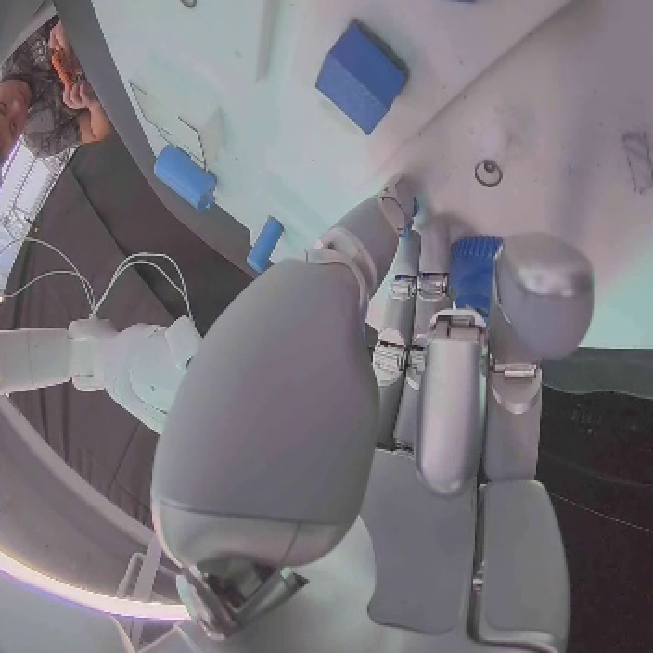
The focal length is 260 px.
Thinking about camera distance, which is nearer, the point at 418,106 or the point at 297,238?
the point at 418,106

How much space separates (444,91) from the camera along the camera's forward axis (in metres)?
0.058

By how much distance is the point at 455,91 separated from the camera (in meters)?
0.055

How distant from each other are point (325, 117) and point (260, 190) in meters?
0.112

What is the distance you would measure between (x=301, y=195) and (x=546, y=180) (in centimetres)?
14.2

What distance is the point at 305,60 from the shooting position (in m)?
0.076

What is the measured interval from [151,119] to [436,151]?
0.212 metres

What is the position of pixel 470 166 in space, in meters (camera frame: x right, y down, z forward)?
(0.053, -0.047, 0.075)

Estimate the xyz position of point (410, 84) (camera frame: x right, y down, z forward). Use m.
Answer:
(0.026, -0.061, 0.062)

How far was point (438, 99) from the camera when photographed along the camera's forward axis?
6.1 centimetres

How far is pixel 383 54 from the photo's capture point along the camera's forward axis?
0.055 metres

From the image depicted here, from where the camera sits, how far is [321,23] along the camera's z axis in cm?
6.0

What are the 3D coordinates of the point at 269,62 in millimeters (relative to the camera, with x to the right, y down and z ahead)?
(-27, -92, 85)

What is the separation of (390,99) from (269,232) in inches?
6.56

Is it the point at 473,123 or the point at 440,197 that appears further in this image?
the point at 440,197

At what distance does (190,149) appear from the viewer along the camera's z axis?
0.573 ft

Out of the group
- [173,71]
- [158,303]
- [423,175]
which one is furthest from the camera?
[158,303]

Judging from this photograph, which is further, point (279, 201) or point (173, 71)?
point (279, 201)

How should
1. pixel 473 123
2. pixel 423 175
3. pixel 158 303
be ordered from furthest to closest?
pixel 158 303
pixel 423 175
pixel 473 123

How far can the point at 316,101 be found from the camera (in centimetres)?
9.1

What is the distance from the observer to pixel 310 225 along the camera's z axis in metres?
0.188

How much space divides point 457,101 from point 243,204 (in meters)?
0.226

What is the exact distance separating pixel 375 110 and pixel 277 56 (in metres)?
0.059
